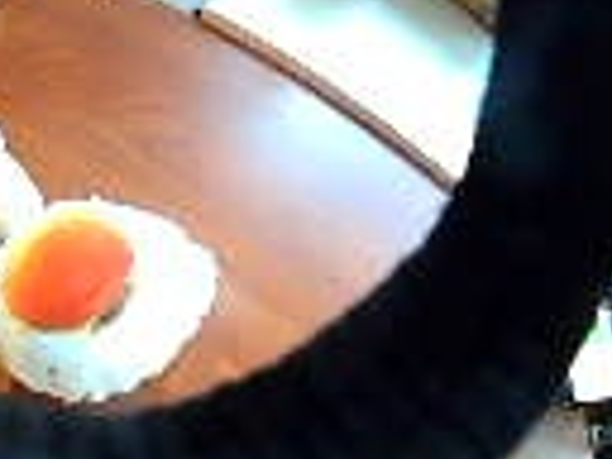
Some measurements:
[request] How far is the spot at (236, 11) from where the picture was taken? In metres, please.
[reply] around 0.34m
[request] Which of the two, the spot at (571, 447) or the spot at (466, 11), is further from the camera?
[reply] the spot at (466, 11)
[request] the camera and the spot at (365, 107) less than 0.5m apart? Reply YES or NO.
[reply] YES
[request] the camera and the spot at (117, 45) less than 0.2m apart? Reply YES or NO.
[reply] NO
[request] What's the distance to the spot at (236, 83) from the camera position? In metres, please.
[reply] around 0.30m
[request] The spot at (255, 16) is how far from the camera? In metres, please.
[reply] around 0.35m
